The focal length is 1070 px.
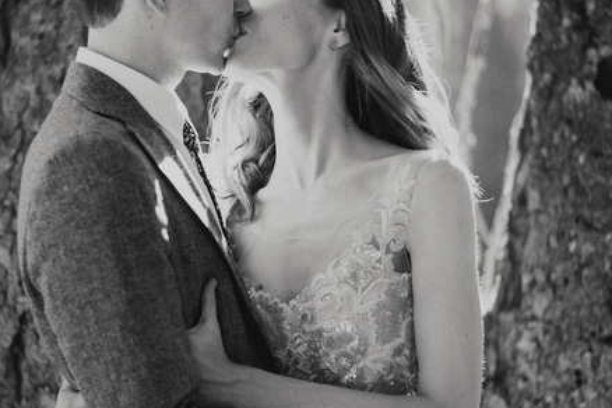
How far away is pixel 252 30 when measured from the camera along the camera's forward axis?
2.73 meters

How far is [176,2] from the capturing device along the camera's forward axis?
222 centimetres

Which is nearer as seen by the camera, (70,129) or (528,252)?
(70,129)

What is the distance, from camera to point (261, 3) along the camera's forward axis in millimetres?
2805

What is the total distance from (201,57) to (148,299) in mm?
647

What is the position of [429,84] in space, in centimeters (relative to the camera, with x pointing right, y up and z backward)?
(35, 34, -305)

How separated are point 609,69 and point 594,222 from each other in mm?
424

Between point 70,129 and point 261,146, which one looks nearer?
point 70,129

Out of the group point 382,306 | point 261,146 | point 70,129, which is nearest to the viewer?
point 70,129

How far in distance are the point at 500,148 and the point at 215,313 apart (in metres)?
8.54

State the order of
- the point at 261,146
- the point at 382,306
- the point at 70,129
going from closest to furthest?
1. the point at 70,129
2. the point at 382,306
3. the point at 261,146

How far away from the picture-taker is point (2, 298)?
2.91 meters

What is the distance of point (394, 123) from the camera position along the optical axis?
2.90 metres

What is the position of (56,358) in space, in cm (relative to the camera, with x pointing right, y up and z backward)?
(-52, -32, -219)

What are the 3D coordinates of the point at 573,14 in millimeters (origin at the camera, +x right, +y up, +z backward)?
(731, 518, -2963)

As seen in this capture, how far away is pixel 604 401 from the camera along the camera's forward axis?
2.94 metres

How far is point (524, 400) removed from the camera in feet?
9.81

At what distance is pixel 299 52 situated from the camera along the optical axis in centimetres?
279

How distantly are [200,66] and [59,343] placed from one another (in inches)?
28.6

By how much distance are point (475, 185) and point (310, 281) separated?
535mm

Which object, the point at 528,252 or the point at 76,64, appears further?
the point at 528,252

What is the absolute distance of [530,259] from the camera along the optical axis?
2.98 m

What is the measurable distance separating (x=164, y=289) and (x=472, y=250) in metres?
0.87
